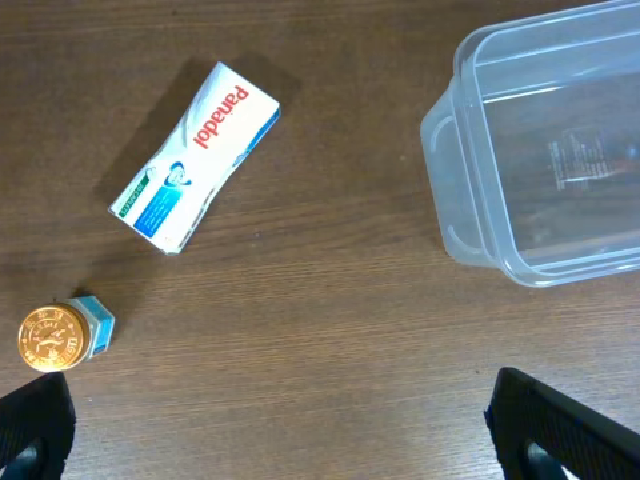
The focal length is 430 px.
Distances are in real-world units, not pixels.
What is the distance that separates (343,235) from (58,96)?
0.227 metres

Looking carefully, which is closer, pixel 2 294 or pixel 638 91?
pixel 2 294

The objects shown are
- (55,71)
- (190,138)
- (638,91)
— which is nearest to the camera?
(190,138)

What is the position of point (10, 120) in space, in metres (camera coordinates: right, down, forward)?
(-0.221, -0.085, 0.289)

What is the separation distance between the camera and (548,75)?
0.302m

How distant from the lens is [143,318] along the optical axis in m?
0.289

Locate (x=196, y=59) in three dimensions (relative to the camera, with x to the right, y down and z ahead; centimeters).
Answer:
(-9.0, -13.1, 30.7)

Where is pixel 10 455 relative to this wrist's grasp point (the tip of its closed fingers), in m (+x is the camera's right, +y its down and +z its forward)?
(-0.044, 0.003, -0.025)

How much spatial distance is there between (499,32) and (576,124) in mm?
148

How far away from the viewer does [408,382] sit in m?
0.306

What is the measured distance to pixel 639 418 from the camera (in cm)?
32.2

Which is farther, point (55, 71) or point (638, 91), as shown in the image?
point (638, 91)

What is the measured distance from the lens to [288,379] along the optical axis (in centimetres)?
29.7

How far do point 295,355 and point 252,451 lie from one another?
7.1 centimetres

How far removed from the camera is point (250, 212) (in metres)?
0.302

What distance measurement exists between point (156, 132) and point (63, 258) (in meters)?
0.109

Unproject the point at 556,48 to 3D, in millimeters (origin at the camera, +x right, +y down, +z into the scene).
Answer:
(135, -110, 259)

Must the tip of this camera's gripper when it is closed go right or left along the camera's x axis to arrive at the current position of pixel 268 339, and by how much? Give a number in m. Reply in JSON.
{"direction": "left", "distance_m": 0.027}

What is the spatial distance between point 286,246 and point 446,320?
0.407ft

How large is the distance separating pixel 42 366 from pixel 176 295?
0.298ft

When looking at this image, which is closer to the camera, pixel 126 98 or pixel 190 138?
pixel 190 138

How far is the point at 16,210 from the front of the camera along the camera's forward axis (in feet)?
0.935

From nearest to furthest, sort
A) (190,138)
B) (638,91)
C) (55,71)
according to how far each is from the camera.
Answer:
1. (190,138)
2. (55,71)
3. (638,91)

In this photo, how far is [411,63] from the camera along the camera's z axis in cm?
32.3

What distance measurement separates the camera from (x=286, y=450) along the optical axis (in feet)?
0.963

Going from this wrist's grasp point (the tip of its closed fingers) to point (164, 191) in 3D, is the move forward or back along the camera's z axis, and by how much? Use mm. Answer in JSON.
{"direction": "forward", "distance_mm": 171}

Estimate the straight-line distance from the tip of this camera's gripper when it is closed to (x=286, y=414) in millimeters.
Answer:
219
